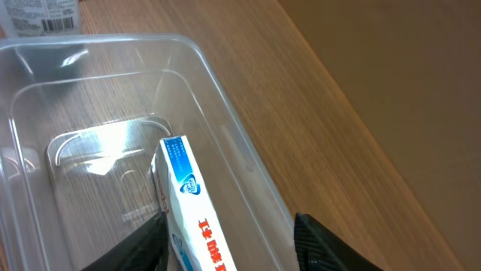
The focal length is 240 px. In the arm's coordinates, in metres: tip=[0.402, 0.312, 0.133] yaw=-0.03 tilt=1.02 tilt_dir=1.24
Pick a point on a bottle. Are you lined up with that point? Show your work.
Bottle: pixel (32, 18)
Where the gripper would land, going straight down: (176, 246)
Offset right in the image ≈ -0.148 m
Offset up in the image ≈ 0.174 m
Image right, in the arm's axes = (cos(yaw), sin(yaw)) = (cos(-0.03), sin(-0.03)) = (1.000, -0.030)
Image up, in the arm's axes = (-sin(yaw), cos(yaw)) = (0.030, 1.000)
Move = offset right × image right + offset up × image up = -0.148 × (1.000, -0.030) + 0.174 × (0.030, 1.000) = (-0.143, 0.178) m
Target = tip + move = (0.402, 0.312) + (-0.143, 0.178) = (0.259, 0.490) m
Length of the move = √((-0.143)² + 0.178²) = 0.228 m
Lined up (within 0.02 m)? 0.228 ≥ 0.02, so no
